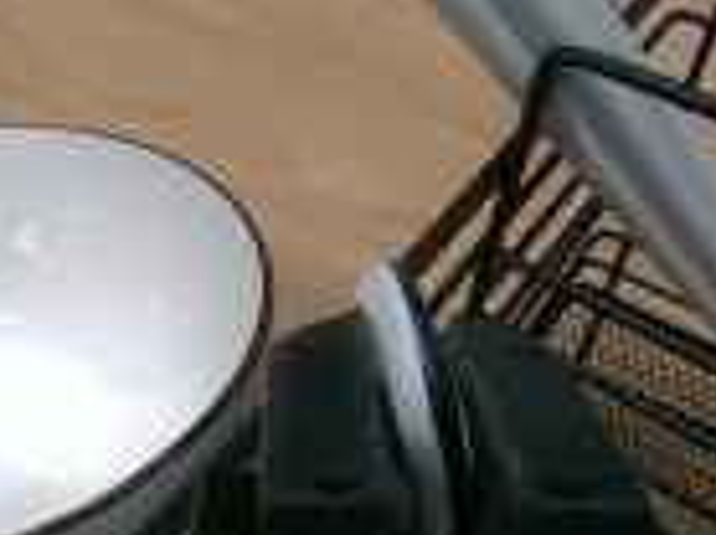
**Along the viewing direction, how far away is the spot at pixel x=198, y=48 (cm)?**
approximately 41.0 centimeters

**distance from the spot at pixel x=594, y=43 to the spot at pixel x=198, y=48 (cm)?**
approximately 27.3 centimeters

**What's the camera's distance to the spot at pixel x=507, y=74 (cm)?**
approximately 15.8 centimeters

**Camera-to-spot at pixel x=296, y=259 range (cm)?**
approximately 33.6 centimeters

**Find the depth of the spot at pixel x=594, y=43. (Unit: cm)**
approximately 15.8 centimeters

